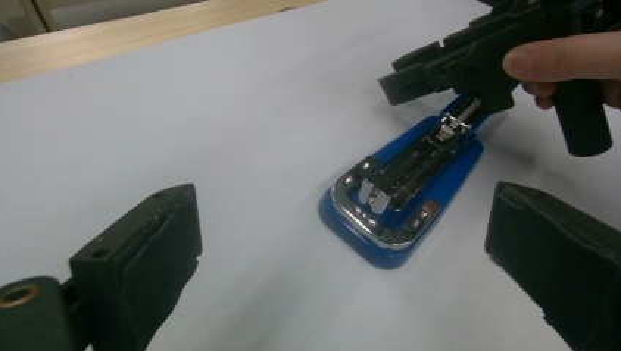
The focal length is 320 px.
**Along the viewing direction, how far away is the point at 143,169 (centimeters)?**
19 centimeters

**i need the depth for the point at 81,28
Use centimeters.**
32 centimeters

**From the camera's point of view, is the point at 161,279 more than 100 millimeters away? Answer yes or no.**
no

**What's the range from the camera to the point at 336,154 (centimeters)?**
22 centimeters

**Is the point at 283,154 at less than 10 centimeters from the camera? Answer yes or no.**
no

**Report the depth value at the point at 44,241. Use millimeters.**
155 millimeters

